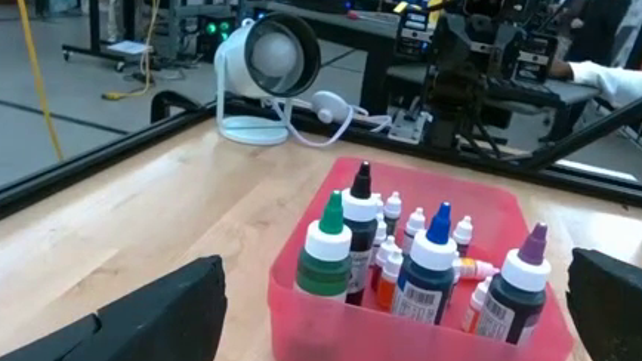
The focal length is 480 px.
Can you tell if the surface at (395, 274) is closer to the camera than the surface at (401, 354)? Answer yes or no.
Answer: No
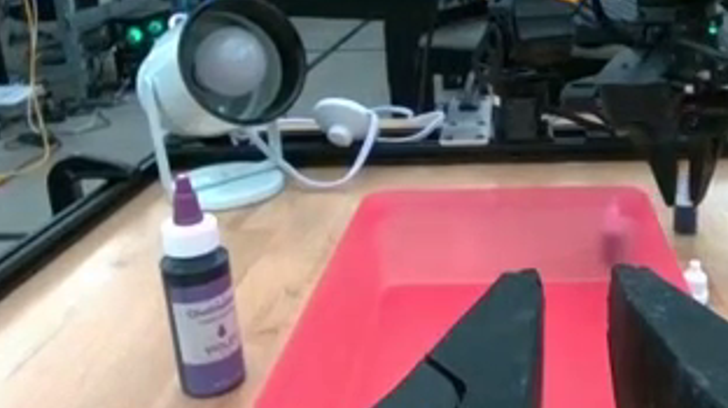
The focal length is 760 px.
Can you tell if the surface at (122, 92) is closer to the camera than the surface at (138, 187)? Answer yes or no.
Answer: No
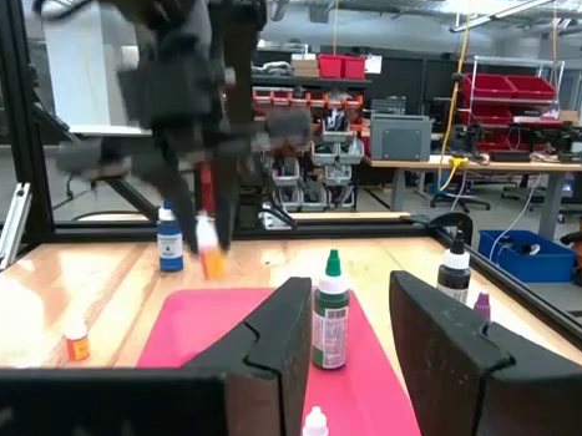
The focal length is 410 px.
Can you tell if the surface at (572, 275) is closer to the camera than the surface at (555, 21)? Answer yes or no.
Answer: Yes
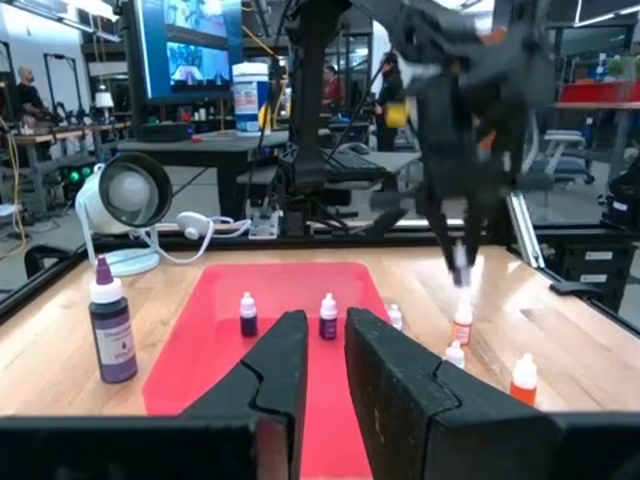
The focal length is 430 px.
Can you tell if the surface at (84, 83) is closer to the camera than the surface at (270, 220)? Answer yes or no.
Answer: No
